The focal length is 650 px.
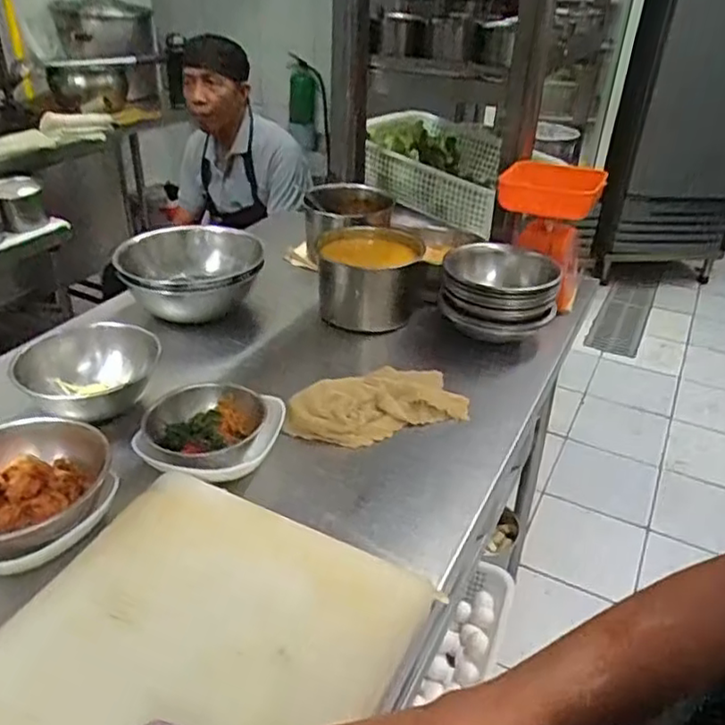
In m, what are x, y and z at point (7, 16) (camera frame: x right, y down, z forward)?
(-1.092, -1.065, 1.998)

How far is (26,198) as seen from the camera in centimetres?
135.8

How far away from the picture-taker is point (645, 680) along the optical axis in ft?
1.15

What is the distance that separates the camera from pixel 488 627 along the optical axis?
1.27 metres

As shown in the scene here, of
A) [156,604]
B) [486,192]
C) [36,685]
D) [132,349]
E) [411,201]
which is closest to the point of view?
[36,685]

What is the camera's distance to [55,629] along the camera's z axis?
53.1 centimetres

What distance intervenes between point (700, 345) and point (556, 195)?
6.371ft

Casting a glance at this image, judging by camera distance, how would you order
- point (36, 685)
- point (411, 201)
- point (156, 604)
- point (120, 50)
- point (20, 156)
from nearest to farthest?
point (36, 685) < point (156, 604) < point (411, 201) < point (20, 156) < point (120, 50)

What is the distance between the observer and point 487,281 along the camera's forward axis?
1.04 m

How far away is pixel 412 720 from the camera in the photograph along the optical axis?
1.162 feet

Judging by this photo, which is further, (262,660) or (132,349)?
(132,349)

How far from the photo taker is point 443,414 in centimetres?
84.3

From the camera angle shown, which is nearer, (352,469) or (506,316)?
(352,469)

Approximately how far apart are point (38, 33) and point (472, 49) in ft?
5.50

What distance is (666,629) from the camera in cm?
36.1

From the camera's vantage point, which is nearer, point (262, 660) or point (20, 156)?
point (262, 660)

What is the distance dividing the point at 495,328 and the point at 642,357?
196.8 centimetres

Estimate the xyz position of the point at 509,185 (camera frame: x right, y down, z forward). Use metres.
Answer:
(0.229, -0.277, 1.013)

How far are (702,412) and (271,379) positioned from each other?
187.7cm

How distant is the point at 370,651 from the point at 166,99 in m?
2.12

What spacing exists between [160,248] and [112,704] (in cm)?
73.4

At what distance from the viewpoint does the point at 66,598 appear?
55.5cm

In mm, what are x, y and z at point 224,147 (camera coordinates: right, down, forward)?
(-374, -582, 1759)
